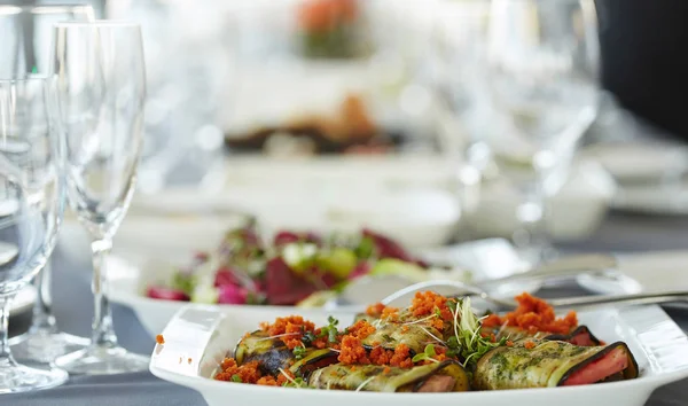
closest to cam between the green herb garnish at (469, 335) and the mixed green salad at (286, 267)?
green herb garnish

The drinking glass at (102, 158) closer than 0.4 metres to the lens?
No.

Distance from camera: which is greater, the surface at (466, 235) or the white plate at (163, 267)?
surface at (466, 235)

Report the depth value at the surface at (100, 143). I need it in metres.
0.912

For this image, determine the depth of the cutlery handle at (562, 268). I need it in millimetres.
1037

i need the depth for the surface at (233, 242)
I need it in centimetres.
117.2

